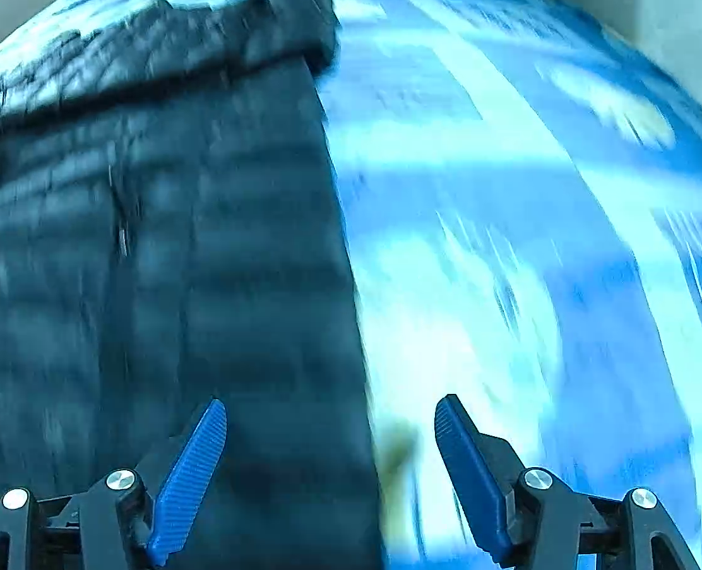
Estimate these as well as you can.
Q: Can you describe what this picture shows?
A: A dark quilted garment lies on a blue and white patterned fabric surface, with two gripper fingers reaching in from the bottom of the slightly blurry view.
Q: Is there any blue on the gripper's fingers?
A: Yes, the gripper's fingers have blue ridged pads.
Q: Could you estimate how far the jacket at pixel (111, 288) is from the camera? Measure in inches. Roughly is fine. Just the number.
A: 6
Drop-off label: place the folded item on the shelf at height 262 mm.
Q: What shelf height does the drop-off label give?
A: 262 mm
